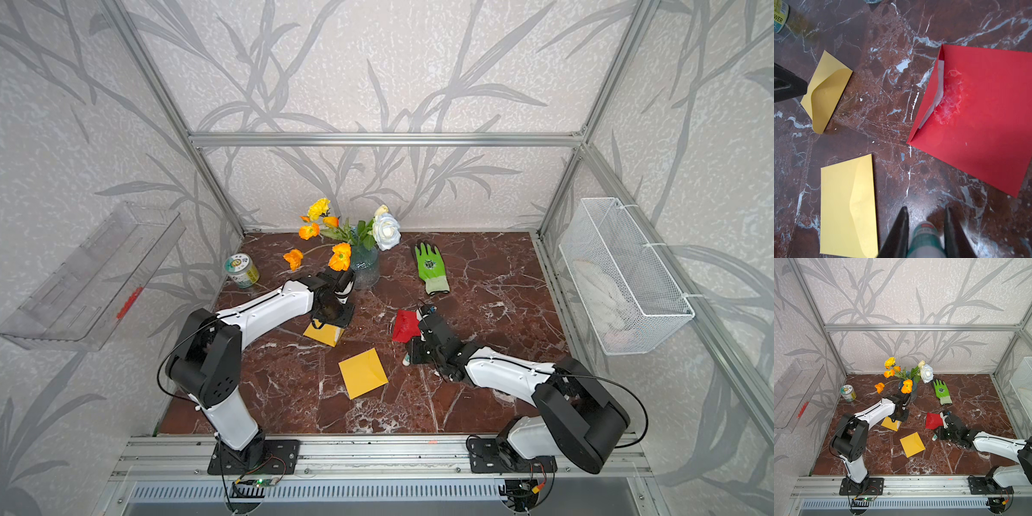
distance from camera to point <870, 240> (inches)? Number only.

6.8

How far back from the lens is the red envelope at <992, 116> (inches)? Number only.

4.6

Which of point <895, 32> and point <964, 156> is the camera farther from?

point <895, 32>

